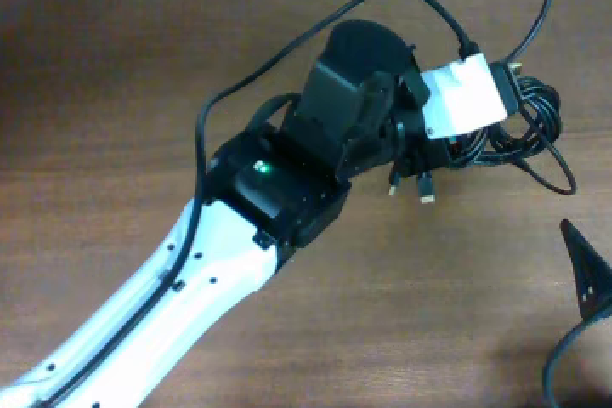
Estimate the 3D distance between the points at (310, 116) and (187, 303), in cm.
14.4
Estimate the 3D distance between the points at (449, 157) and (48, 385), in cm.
32.8
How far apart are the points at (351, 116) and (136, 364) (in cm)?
19.9
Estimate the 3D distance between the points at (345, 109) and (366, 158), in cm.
8.2
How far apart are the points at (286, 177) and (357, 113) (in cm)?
6.4
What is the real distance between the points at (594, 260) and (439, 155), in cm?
14.2
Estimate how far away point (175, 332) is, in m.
0.446
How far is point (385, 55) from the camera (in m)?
0.511
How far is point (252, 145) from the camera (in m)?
0.514
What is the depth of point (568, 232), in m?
0.616
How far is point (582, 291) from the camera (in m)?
0.616
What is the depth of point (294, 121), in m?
0.524
